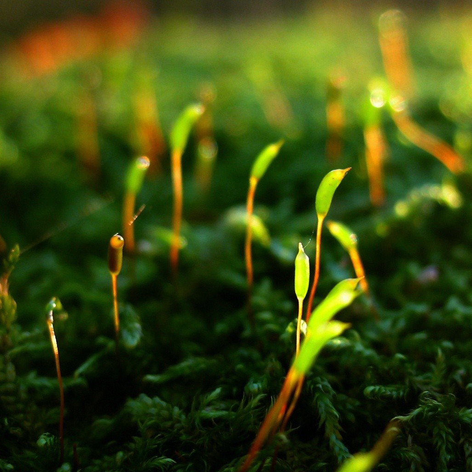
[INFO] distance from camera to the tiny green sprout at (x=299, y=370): 3.7 centimeters
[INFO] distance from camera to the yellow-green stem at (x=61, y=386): 4.4 centimeters
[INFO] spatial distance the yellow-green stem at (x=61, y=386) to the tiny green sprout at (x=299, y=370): 1.7 centimeters
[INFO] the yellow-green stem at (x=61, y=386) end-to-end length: 1.0 centimeters
